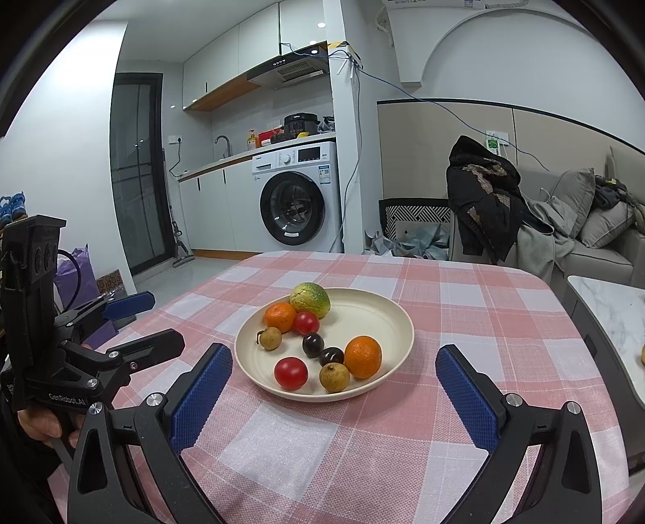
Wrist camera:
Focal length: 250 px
Looking through the camera, pixel (468, 423) is about 6.8 cm away.
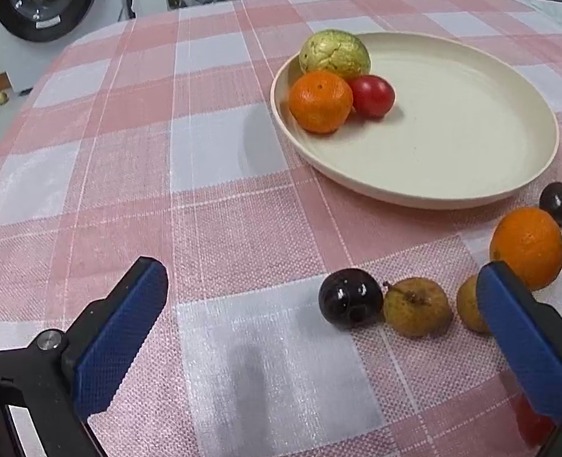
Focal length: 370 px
Looking through the camera, pixel (455, 302) is about 18.4 cm away.
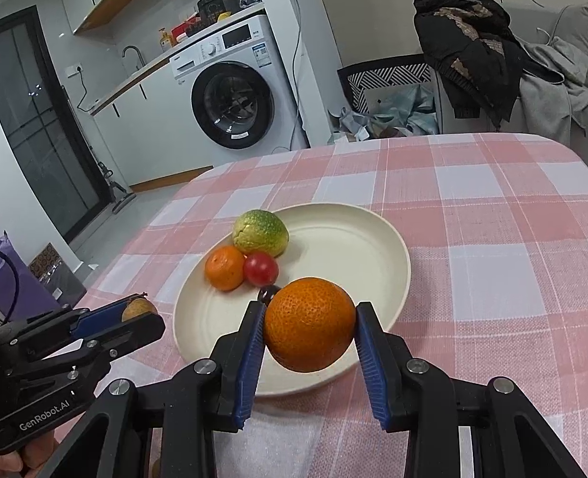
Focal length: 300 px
Looking through the camera, pixel (469, 274) is about 19.7 cm away.
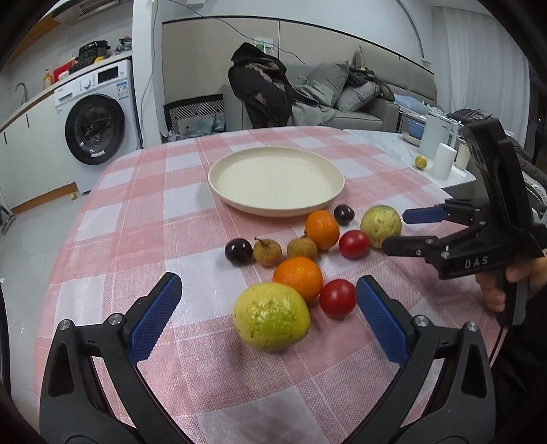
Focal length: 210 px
Looking through the camera, pixel (263, 87) is about 122.4 cm away.
